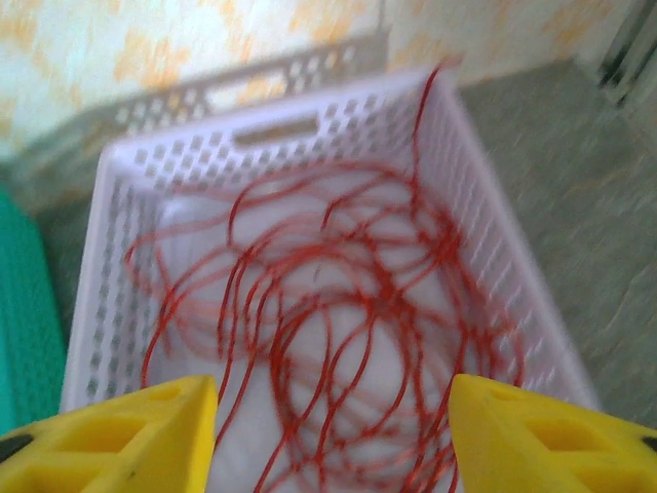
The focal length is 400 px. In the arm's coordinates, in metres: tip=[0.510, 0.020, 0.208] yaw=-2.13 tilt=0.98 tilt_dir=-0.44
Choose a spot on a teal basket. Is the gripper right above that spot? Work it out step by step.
Teal basket: at (33, 356)
Going straight down, the gripper lands at: (383, 442)
Gap right in the picture ≈ -0.227 m
Gap up in the picture ≈ 0.049 m
Picture right, in the arm's axes = (cos(yaw), sin(yaw)) = (cos(-2.13), sin(-2.13)) = (-0.531, -0.848)
Picture up, in the arm's axes = (-sin(yaw), cos(yaw)) = (0.848, -0.531)
Move = gap right · picture right + gap up · picture up = -0.227 · (-0.531, -0.848) + 0.049 · (0.848, -0.531) = (0.162, 0.166) m
Target = tip + move = (0.510, 0.020) + (0.162, 0.166) = (0.672, 0.186) m
Length of the move = √(0.162² + 0.166²) = 0.232 m
Lined up (within 0.02 m)? 0.232 ≥ 0.02, so no
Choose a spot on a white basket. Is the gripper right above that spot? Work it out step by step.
White basket: at (361, 118)
Going straight down, the gripper lands at: (383, 442)
Gap right in the picture ≈ 0.000 m
Gap up in the picture ≈ 0.219 m
Picture right, in the arm's axes = (cos(yaw), sin(yaw)) = (cos(-2.13), sin(-2.13)) = (-0.531, -0.848)
Picture up, in the arm's axes = (-sin(yaw), cos(yaw)) = (0.848, -0.531)
Move = gap right · picture right + gap up · picture up = 0.000 · (-0.531, -0.848) + 0.219 · (0.848, -0.531) = (0.186, -0.116) m
Target = tip + move = (0.510, 0.020) + (0.186, -0.116) = (0.696, -0.096) m
Length of the move = √(0.186² + (-0.116)²) = 0.219 m
Lined up (within 0.02 m)? 0.219 ≥ 0.02, so no
